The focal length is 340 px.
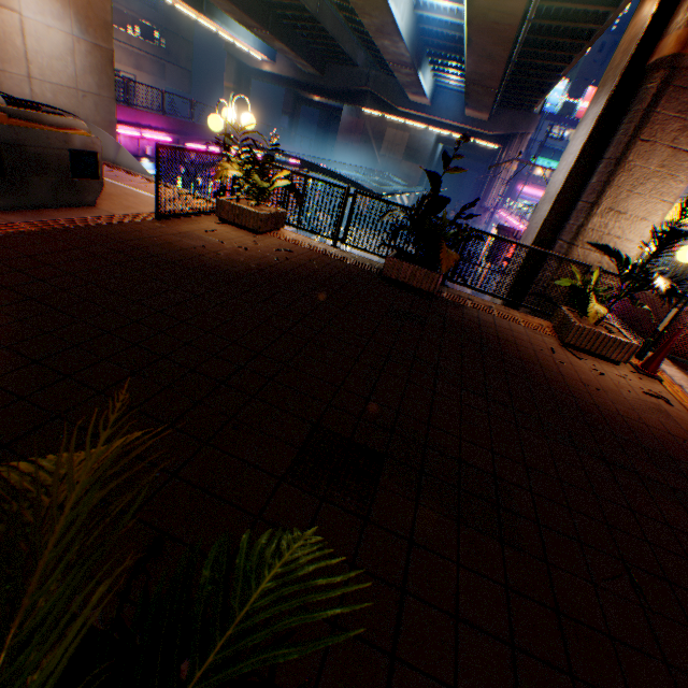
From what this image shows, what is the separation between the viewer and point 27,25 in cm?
1005

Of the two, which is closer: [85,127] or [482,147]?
[85,127]

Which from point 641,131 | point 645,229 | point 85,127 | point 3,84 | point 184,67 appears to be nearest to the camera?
point 85,127

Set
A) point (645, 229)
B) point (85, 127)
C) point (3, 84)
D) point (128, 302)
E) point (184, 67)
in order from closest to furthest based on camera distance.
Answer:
point (128, 302) < point (85, 127) < point (645, 229) < point (3, 84) < point (184, 67)

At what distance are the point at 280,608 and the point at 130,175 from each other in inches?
416

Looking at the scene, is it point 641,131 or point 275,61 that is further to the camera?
point 275,61

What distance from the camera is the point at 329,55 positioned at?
103 feet

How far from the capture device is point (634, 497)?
2959 mm

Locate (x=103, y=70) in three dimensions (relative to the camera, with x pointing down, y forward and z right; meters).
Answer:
(-9.85, 12.38, -8.65)

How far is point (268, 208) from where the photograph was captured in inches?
294

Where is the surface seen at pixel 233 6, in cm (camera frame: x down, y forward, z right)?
(-2070, 2112, -677)

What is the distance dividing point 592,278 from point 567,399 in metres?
3.19

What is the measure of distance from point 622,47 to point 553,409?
26.2 feet

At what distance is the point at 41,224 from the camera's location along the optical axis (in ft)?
15.1

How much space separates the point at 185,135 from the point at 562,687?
27.8 m

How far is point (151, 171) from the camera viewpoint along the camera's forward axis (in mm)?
20578

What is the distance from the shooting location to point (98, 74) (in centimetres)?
1227

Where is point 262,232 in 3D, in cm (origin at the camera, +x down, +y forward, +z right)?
(-227, 702, -166)

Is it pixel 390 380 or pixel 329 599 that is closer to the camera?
pixel 329 599

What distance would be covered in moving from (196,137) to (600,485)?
91.4ft

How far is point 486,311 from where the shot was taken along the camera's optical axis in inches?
257

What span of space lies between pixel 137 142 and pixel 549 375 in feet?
77.0

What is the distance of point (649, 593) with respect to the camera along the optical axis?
218cm
